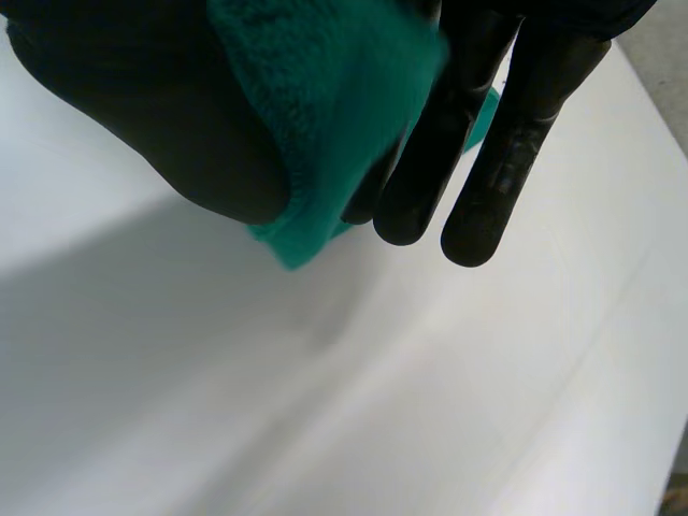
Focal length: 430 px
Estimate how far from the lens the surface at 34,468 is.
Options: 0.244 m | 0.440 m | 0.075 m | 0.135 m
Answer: 0.135 m
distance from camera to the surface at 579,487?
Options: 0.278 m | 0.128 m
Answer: 0.278 m
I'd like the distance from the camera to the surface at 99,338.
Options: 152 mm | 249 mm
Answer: 152 mm
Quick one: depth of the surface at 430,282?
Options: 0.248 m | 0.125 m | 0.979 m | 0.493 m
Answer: 0.248 m
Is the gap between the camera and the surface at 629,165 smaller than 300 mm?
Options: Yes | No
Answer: No
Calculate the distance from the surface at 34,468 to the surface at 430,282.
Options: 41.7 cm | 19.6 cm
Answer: 19.6 cm
